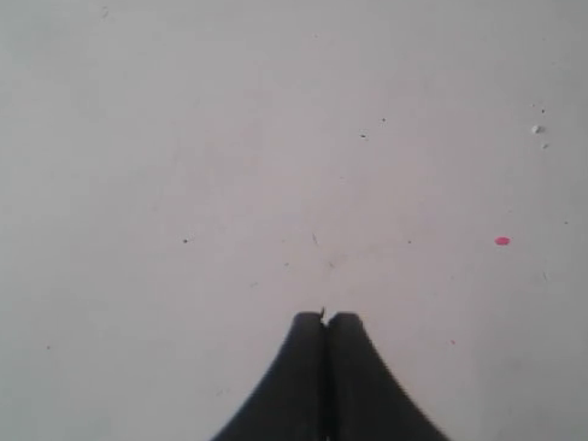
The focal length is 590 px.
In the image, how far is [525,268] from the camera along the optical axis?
24.7 centimetres

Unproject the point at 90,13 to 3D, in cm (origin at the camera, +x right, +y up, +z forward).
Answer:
(-15.7, 16.0, 46.3)

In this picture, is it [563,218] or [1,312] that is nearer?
[563,218]

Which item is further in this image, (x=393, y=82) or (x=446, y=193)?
(x=393, y=82)

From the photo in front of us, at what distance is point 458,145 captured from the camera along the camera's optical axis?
0.294 metres

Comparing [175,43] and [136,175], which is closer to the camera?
[136,175]

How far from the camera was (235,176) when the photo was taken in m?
0.316

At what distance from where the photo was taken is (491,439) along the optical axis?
214 mm

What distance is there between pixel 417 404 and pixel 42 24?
1.339 ft

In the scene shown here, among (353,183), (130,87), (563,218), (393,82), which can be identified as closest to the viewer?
(563,218)

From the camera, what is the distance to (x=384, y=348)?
9.52 inches

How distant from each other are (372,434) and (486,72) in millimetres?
285

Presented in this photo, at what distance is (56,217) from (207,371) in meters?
0.136

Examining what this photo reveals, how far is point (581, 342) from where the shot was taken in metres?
0.225

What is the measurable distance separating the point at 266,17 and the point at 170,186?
0.505 ft

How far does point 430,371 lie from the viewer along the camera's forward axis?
232mm

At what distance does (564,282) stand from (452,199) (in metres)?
0.062

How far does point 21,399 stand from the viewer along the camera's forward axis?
268 millimetres

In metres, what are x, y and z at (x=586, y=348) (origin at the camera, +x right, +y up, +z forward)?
(0.110, -0.048, 0.224)

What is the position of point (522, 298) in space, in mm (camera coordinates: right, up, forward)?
(93, -32, 240)

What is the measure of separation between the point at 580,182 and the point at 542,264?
4.7 cm

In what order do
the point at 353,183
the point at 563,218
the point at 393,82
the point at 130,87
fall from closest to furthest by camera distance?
the point at 563,218, the point at 353,183, the point at 393,82, the point at 130,87

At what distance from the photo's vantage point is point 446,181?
0.927 ft
